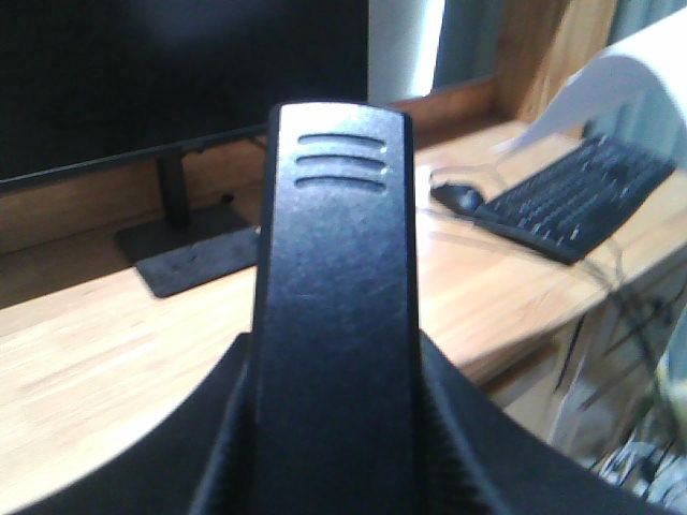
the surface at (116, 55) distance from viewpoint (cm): 54.3
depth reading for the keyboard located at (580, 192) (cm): 80.3
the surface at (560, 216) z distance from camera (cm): 74.4
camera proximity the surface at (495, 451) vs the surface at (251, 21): surface at (495, 451)
